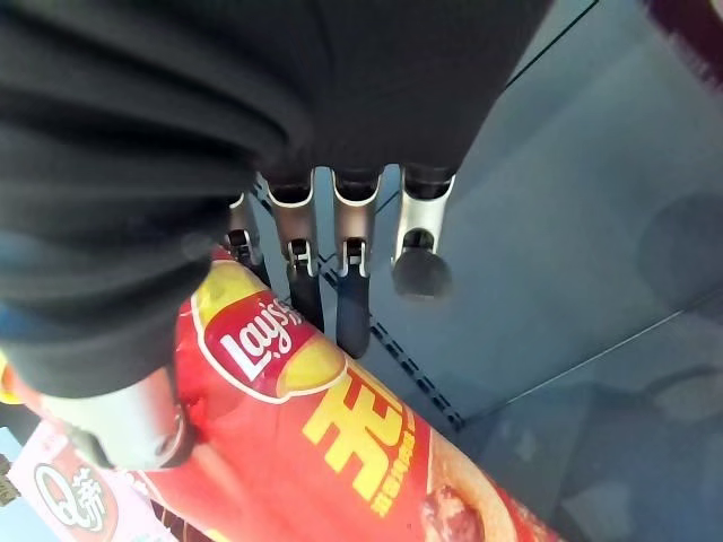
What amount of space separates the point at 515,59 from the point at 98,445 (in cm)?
10.6

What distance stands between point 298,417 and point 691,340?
31.8 centimetres

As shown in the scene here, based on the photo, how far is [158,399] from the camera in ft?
0.225

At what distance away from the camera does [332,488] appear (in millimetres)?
84

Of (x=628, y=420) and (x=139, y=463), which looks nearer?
(x=139, y=463)

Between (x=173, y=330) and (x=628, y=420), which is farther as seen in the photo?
(x=628, y=420)

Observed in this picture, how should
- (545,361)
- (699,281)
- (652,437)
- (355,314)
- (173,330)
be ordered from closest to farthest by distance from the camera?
(173,330), (355,314), (652,437), (699,281), (545,361)

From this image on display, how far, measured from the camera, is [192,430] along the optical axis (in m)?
0.081

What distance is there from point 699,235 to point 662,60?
126 millimetres

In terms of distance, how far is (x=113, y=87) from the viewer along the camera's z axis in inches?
1.76

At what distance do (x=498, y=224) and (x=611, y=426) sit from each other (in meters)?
0.175

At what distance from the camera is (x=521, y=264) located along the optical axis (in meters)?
0.317

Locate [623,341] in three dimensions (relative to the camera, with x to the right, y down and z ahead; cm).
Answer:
(23.6, 4.5, 30.4)

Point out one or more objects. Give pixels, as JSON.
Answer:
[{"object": "red crisp can", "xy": [340, 453]}]

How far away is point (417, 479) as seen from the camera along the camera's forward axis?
9.3 cm

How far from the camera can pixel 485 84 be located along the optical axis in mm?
65

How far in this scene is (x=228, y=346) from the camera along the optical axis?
90 mm

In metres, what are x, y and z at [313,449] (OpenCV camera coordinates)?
(-0.007, 0.039, 0.086)
